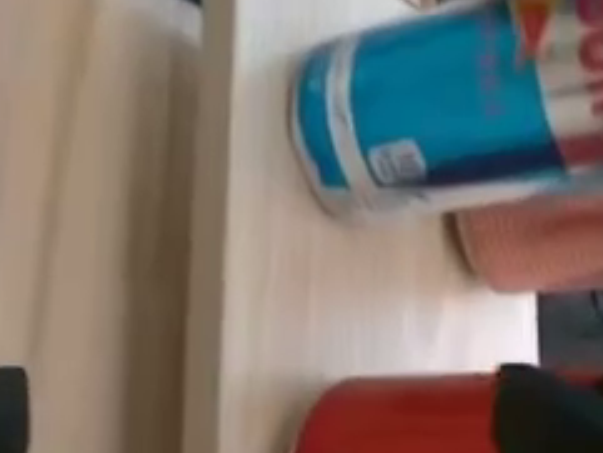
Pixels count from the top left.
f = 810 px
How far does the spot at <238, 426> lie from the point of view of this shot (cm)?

approximately 19.1 cm

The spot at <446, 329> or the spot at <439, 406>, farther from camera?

the spot at <446, 329>

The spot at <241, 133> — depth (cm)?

approximately 20.5 cm

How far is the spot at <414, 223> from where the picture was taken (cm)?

approximately 27.4 cm

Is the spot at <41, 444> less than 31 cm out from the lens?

yes

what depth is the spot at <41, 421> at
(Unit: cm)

approximately 19.6 cm

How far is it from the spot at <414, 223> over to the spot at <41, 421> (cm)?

approximately 13.7 cm

